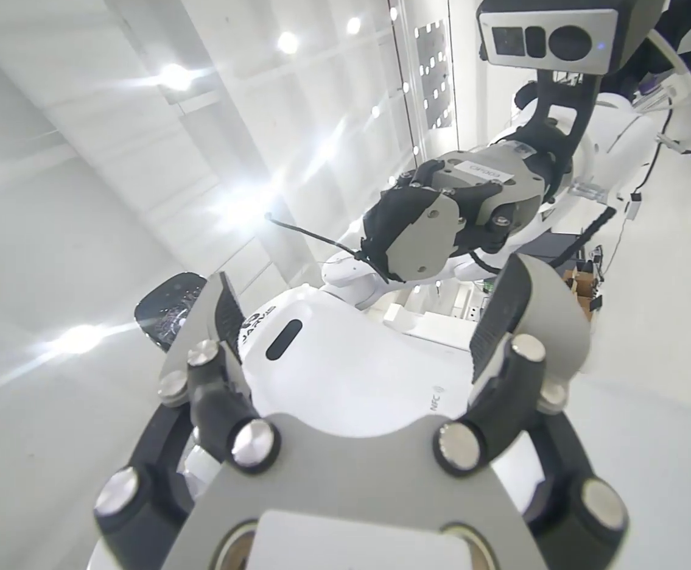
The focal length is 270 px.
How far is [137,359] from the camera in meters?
3.718

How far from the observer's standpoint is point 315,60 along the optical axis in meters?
4.382

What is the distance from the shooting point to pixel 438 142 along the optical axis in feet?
21.912

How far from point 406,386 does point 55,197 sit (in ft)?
13.327

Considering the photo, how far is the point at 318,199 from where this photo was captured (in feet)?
17.330

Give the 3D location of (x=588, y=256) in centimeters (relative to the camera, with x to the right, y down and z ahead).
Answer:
(354.1, -43.3, 371.3)

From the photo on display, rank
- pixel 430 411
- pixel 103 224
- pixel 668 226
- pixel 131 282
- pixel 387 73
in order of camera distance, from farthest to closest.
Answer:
pixel 387 73
pixel 131 282
pixel 103 224
pixel 668 226
pixel 430 411

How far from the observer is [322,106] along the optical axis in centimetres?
477.5

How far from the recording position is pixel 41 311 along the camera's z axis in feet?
10.057

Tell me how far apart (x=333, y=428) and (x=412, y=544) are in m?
0.301

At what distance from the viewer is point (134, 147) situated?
123.25 inches

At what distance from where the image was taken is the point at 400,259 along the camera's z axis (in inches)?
5.94

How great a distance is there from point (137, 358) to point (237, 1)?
498.0 cm

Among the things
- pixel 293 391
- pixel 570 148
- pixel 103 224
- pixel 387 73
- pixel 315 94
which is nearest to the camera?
pixel 570 148

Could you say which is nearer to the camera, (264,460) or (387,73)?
(264,460)

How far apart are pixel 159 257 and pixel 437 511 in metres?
4.371

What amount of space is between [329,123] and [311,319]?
557.2 centimetres

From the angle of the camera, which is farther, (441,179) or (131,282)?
(131,282)

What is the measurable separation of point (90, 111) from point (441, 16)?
20.763ft

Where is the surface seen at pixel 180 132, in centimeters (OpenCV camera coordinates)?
(-210.7, -197.4, 338.4)

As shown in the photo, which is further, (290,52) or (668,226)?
(290,52)

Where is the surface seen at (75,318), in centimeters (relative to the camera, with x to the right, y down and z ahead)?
(-297.7, 33.7, 326.4)

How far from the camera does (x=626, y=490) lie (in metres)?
0.217
